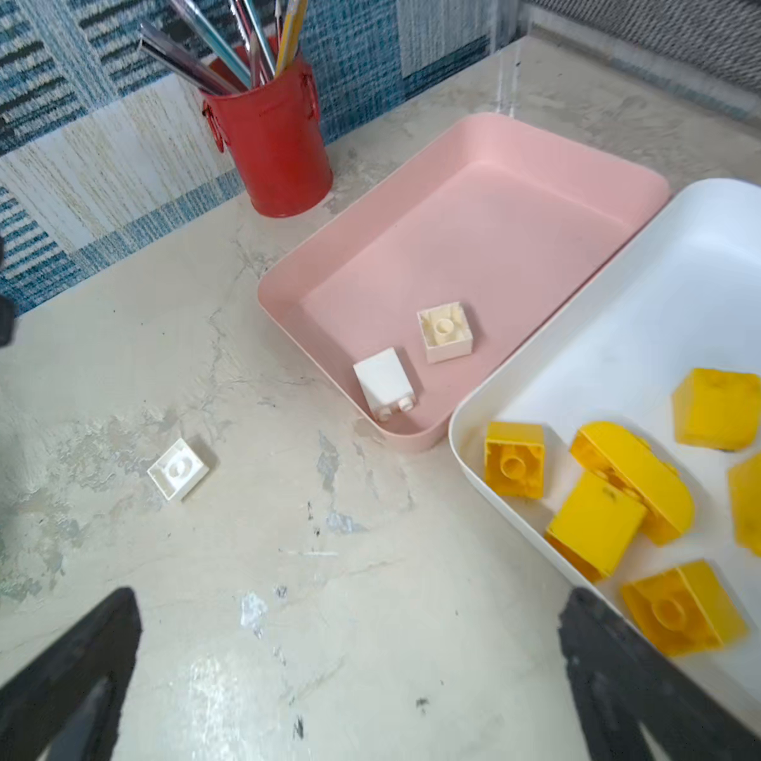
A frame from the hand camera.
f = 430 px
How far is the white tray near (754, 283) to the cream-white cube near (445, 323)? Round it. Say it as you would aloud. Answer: Twenty-one centimetres.
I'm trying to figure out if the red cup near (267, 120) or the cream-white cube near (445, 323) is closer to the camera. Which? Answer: The cream-white cube.
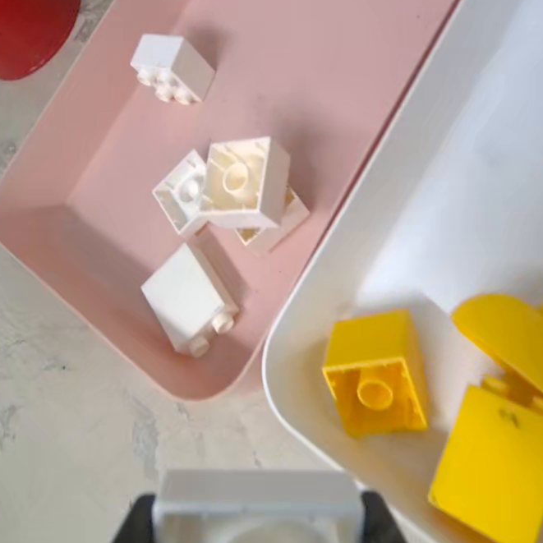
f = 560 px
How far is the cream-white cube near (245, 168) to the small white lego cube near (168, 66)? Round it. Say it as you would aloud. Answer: Nine centimetres.
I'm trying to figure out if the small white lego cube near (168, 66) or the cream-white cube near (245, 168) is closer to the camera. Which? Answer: The cream-white cube.
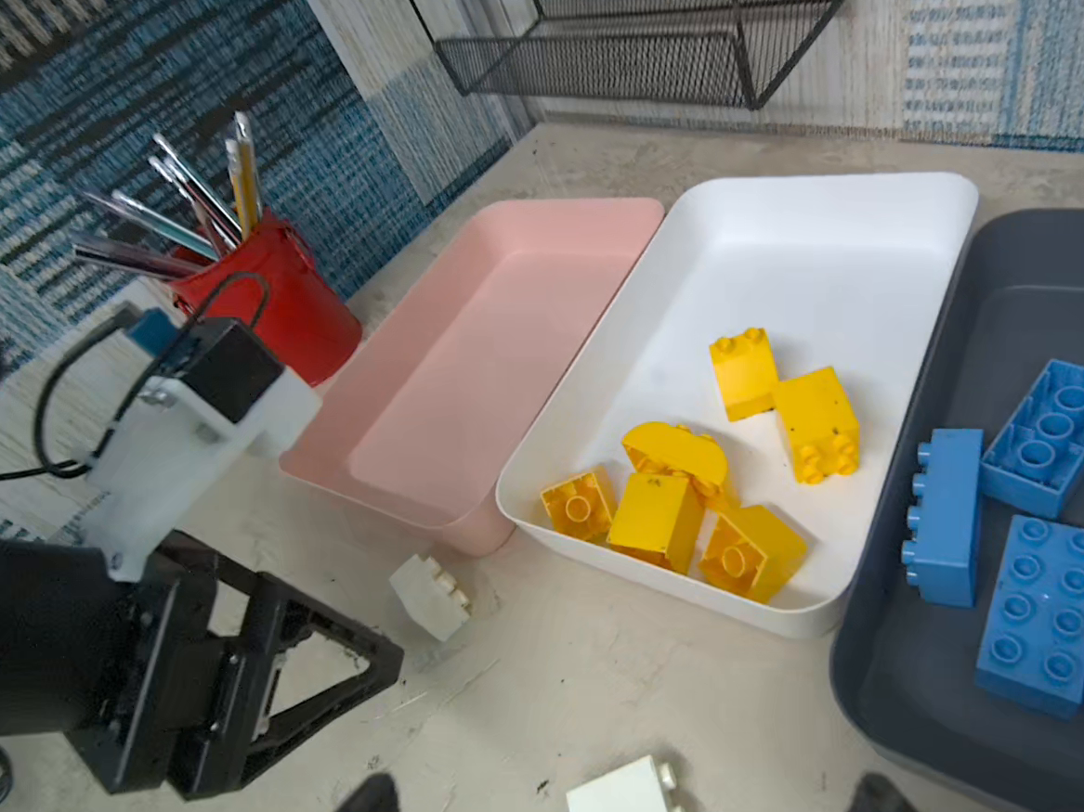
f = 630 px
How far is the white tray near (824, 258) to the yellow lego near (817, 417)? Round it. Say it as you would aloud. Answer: Sixteen centimetres.
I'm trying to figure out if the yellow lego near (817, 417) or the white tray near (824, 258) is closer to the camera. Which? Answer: The yellow lego.
